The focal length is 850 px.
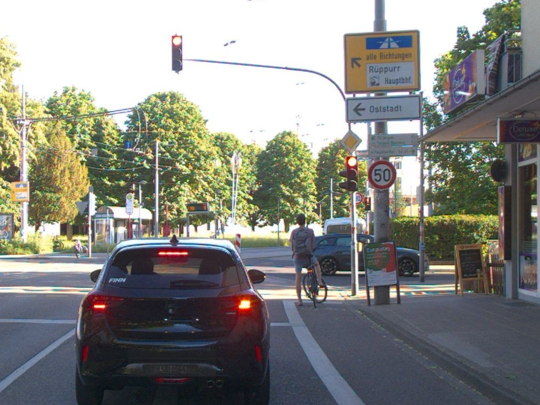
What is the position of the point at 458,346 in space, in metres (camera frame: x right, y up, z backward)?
(2.29, -1.67, -10.48)

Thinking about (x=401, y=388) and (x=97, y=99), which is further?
(x=97, y=99)

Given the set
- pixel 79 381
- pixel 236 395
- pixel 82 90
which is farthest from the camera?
pixel 82 90

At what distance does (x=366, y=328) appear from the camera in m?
13.6

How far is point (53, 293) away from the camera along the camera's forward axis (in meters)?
20.2

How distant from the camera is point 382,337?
12.5m

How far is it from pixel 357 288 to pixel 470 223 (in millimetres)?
15687

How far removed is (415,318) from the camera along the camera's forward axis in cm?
1392

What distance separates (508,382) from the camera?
26.7ft

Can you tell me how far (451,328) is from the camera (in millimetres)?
12386

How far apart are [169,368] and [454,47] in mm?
18134

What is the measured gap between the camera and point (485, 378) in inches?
335

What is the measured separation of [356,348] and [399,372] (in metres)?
1.91

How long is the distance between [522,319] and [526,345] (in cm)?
283

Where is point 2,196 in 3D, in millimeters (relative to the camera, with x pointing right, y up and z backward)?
(-18763, 440, -58199)

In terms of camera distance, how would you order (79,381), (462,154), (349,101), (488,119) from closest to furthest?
1. (79,381)
2. (488,119)
3. (349,101)
4. (462,154)

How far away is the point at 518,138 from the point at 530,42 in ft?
8.61

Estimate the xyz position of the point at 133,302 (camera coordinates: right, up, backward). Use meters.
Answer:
(-1.11, -0.77, -6.83)

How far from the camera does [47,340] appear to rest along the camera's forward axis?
37.9ft

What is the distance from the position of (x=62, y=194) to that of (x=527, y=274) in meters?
49.9

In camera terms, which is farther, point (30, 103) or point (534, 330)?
point (30, 103)

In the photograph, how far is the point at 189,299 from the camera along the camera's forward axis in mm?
6897

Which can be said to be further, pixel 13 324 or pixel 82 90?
pixel 82 90
